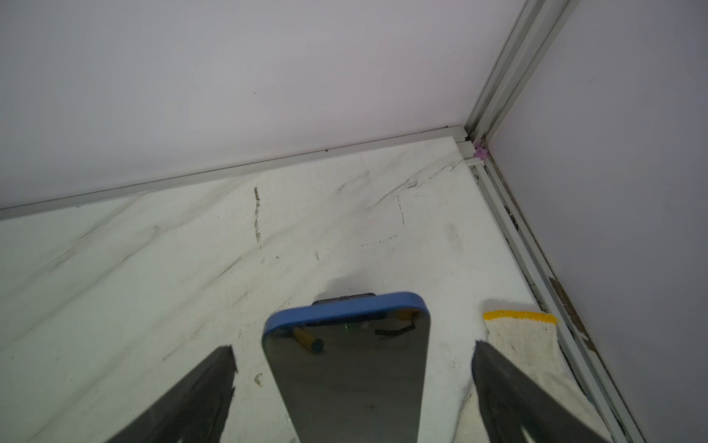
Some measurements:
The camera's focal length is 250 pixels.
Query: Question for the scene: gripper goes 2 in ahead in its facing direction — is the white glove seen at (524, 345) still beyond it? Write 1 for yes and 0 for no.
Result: 1
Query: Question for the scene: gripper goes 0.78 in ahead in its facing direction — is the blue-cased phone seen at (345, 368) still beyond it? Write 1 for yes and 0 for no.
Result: 0
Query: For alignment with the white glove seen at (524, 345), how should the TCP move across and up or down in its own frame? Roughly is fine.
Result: 6 in to the right / 5 in down.
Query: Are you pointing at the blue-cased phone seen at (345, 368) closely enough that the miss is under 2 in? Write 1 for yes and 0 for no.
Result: 1
